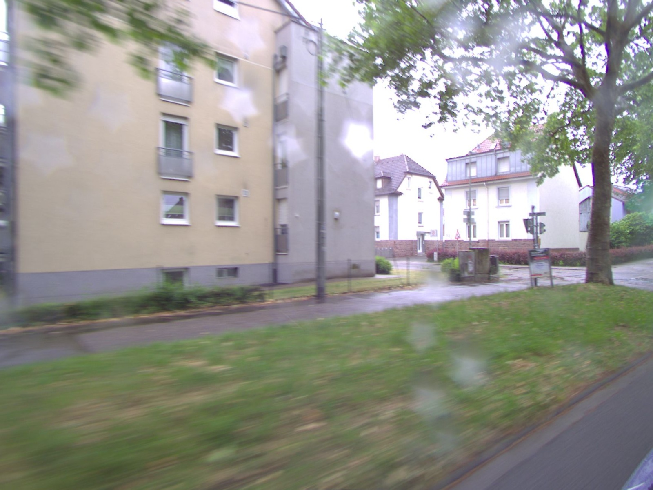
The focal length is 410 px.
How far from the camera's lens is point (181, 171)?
600 inches

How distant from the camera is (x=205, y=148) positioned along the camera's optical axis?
52.0ft

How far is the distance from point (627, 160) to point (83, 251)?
34.5 meters

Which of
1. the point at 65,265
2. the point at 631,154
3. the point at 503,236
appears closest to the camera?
the point at 65,265

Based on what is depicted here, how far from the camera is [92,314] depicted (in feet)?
30.1

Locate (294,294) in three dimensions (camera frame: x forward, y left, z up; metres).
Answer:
(13.54, 1.04, -1.57)

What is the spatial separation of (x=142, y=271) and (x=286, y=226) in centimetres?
571

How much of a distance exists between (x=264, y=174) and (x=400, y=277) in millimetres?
7510

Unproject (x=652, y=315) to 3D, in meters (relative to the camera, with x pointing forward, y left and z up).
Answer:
(7.18, -6.02, -1.25)

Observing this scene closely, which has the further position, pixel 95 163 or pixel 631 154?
pixel 631 154

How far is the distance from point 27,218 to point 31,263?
128cm

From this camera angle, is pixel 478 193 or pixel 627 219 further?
pixel 627 219

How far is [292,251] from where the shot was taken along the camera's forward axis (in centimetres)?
1679

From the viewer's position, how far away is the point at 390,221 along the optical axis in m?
46.6

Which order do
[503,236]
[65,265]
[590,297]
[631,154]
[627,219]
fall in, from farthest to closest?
[627,219]
[503,236]
[631,154]
[65,265]
[590,297]

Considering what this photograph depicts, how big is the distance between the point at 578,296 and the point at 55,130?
1569cm

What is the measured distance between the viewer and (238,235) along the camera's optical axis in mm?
16688

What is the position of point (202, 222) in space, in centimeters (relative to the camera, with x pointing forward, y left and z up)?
(1576, 473, 81)

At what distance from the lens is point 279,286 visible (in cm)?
1629

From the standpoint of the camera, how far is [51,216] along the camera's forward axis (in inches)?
509

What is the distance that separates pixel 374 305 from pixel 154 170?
9.45 metres

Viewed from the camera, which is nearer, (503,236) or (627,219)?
(503,236)

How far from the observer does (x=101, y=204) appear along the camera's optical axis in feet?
45.0
